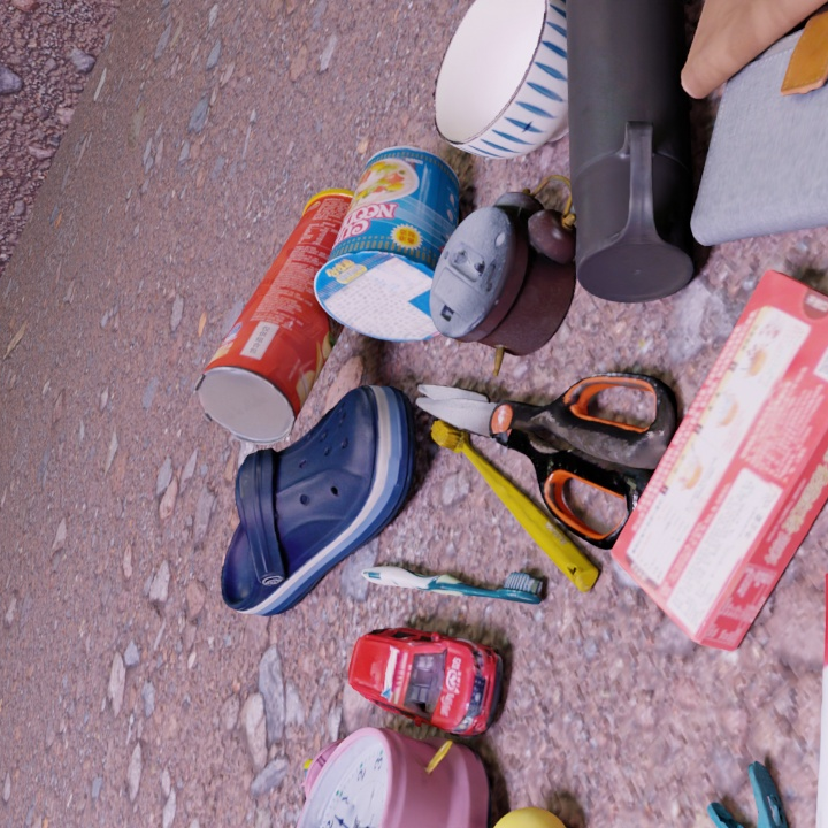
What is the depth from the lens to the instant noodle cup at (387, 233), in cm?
73.2
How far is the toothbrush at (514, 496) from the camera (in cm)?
60.6
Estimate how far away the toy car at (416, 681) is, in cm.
59.9
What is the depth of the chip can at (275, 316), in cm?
76.0
